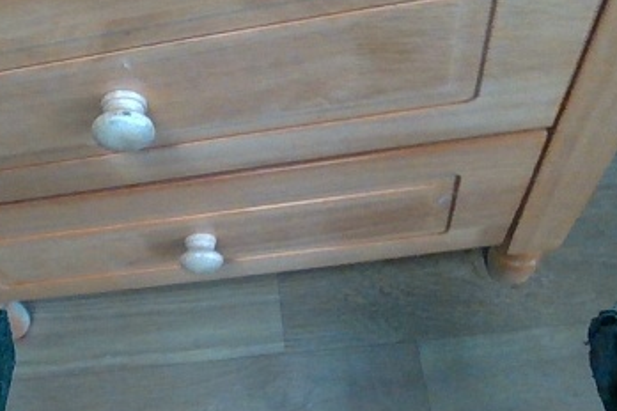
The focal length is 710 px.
Input: For a two-finger grasp, how wide is the round knob at (124, 130) in metres?
Output: roughly 0.02 meters
Input: How far away does the round knob at (124, 130) sit from the point where this was shot in metres?
Output: roughly 0.27 meters
